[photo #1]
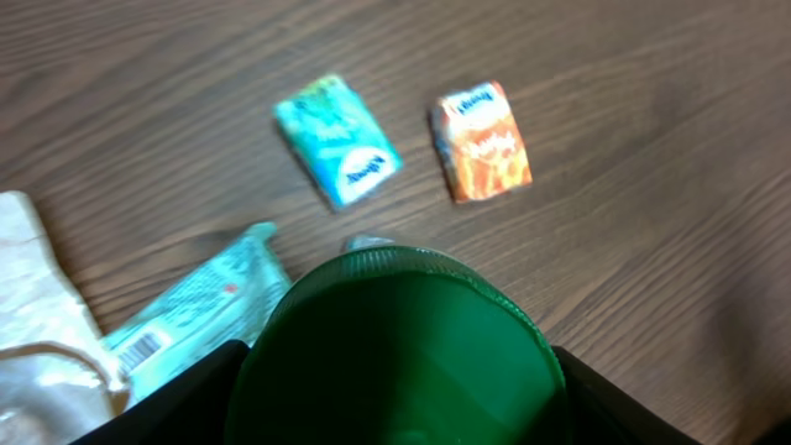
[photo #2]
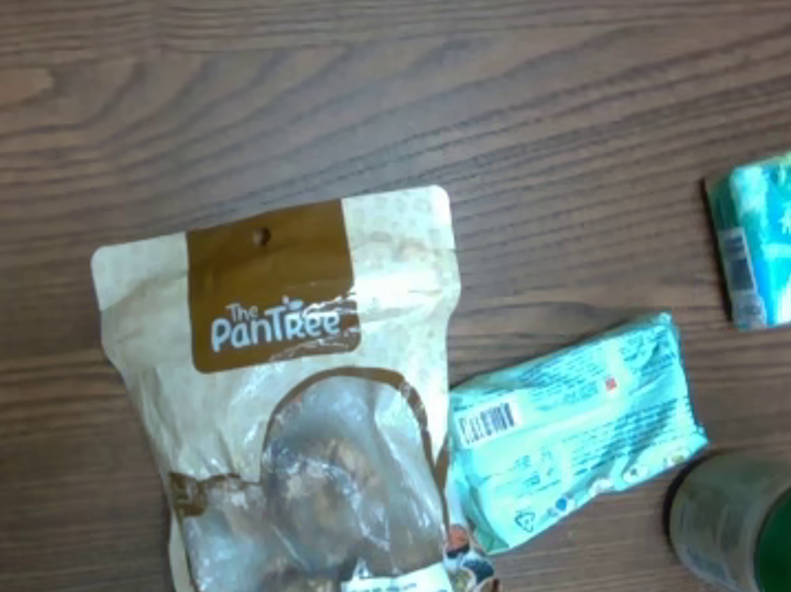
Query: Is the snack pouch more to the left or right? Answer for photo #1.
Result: left
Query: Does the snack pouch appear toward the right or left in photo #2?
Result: left
